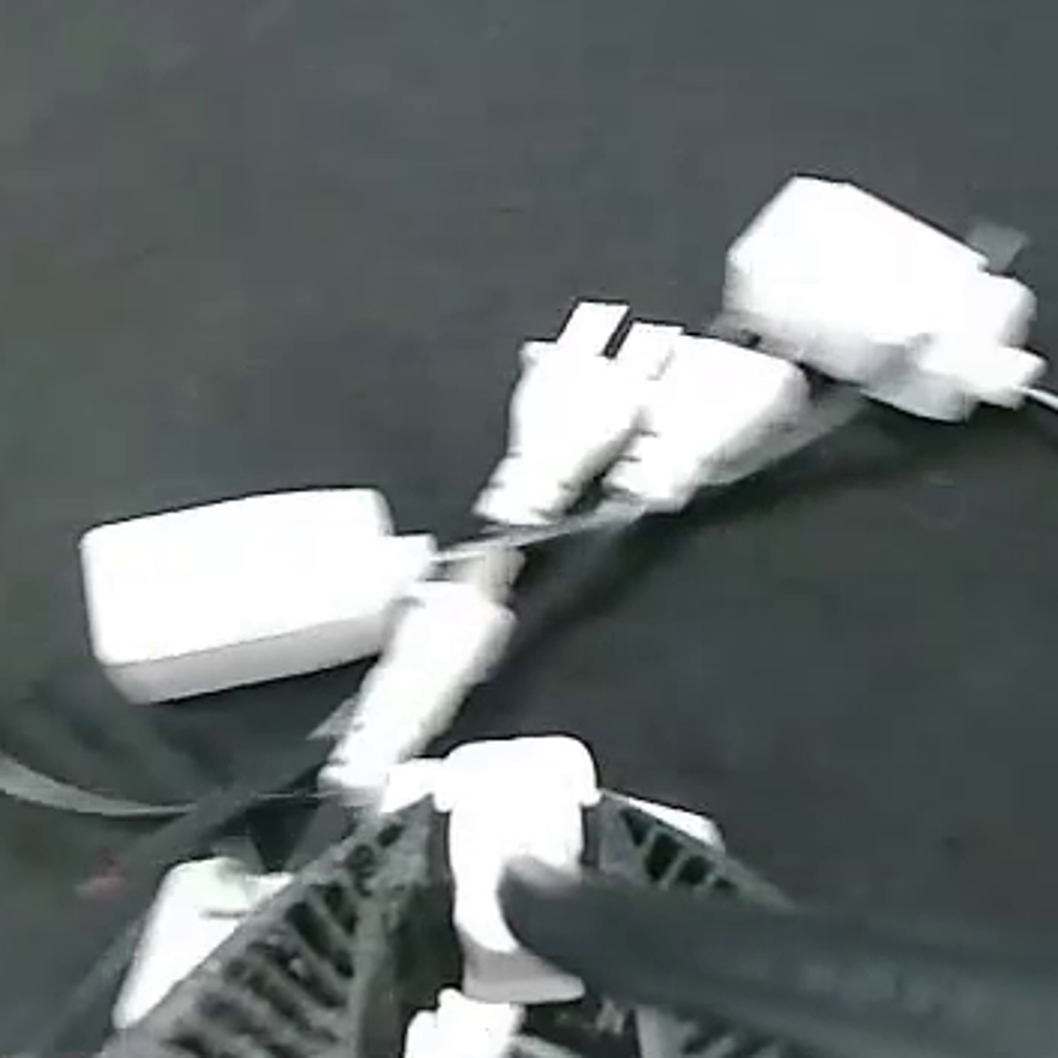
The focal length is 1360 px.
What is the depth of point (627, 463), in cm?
26.6
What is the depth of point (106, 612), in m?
0.239
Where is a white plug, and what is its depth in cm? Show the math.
Pixel: (846, 286)
Endpoints: (740, 233), (1038, 374)
Apparent size = √((1038 − 740)² + (374 − 233)²) = 330 px
Physical size ≈ 6.5 cm
Depth = focal length × physical size ÷ apparent size = 1360 × 6.5 ÷ 330 = 26.8 cm
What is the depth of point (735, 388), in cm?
26.9
